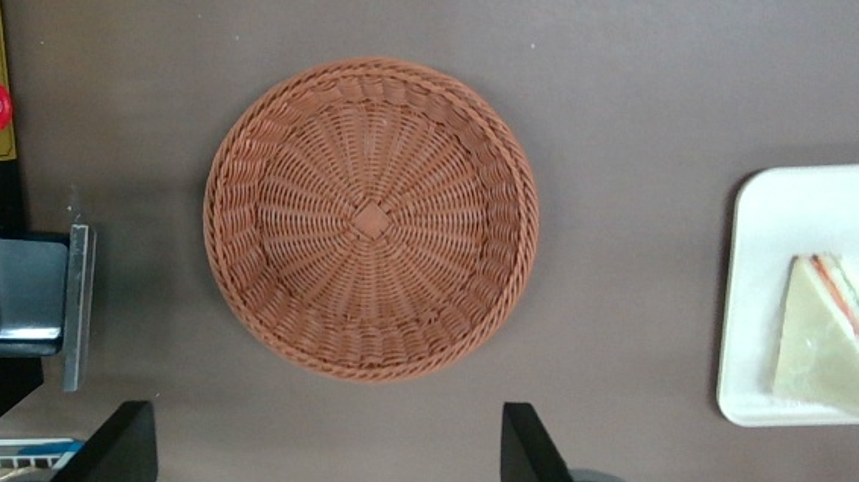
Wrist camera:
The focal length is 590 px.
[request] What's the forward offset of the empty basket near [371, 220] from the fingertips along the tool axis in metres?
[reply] 0.397m
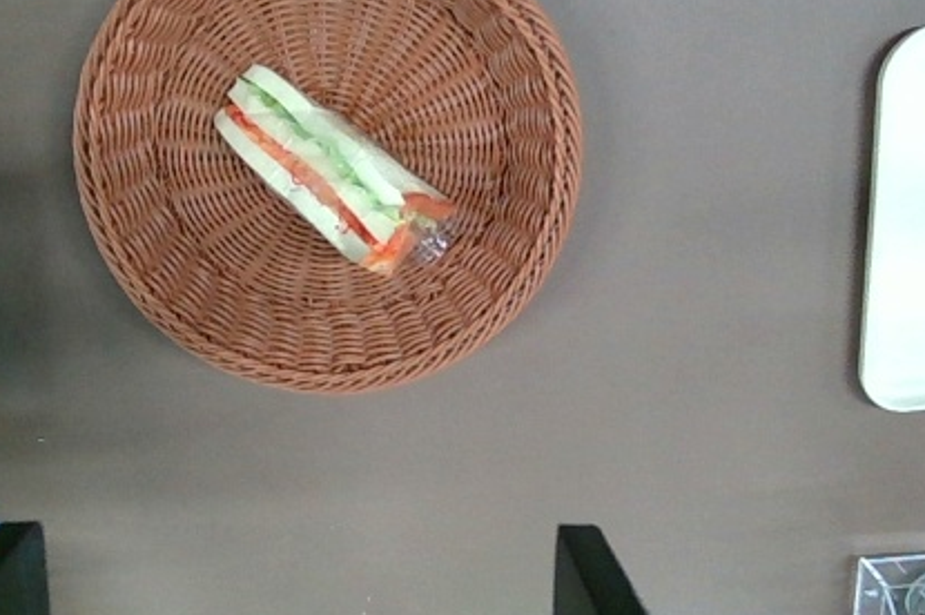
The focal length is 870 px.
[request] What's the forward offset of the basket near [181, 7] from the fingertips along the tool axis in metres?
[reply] 0.361m
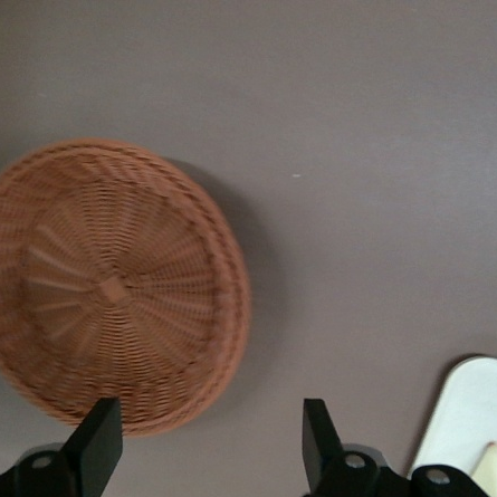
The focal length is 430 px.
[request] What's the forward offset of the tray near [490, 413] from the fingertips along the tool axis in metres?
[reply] 0.233m
